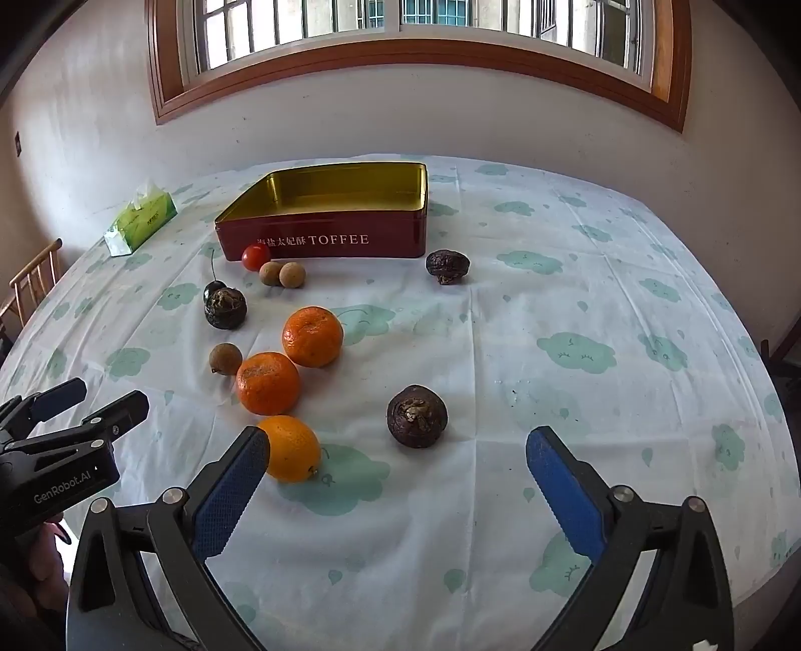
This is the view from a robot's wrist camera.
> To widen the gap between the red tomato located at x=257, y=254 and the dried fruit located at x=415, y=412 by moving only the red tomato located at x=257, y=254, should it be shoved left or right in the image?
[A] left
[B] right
[A] left
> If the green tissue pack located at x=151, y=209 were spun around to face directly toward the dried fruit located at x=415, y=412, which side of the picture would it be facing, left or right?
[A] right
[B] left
[A] right
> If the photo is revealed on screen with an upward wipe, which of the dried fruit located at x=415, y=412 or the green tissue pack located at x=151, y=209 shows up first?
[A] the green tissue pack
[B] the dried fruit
[B] the dried fruit
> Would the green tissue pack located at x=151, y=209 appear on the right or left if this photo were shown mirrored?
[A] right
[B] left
[A] right
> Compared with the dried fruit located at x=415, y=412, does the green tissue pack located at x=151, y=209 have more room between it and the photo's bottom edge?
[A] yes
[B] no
[A] yes
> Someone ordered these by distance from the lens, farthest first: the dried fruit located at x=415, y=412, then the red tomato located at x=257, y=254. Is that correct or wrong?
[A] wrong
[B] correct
[A] wrong
